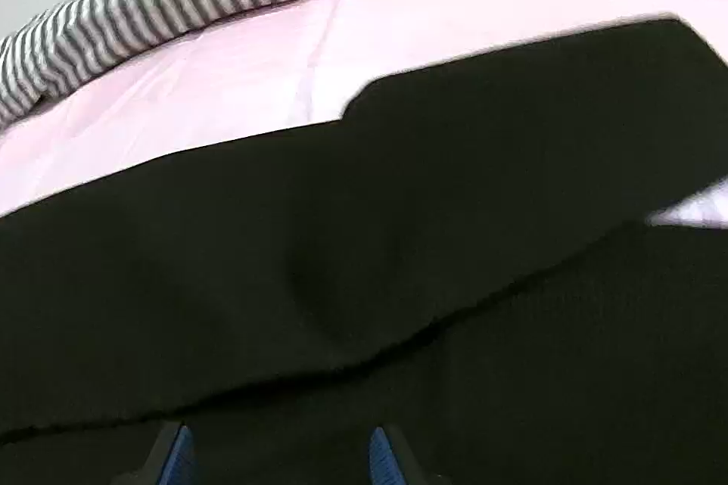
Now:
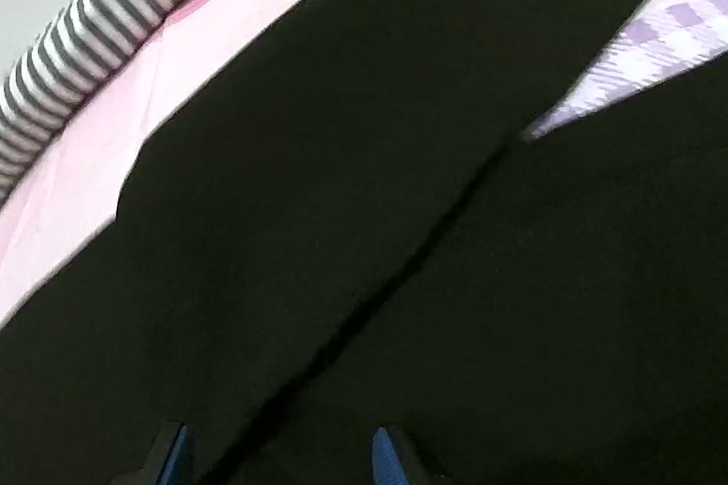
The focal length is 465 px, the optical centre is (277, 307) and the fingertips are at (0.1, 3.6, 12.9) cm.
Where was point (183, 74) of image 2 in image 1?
[361, 39]
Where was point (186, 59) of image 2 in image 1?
[365, 31]
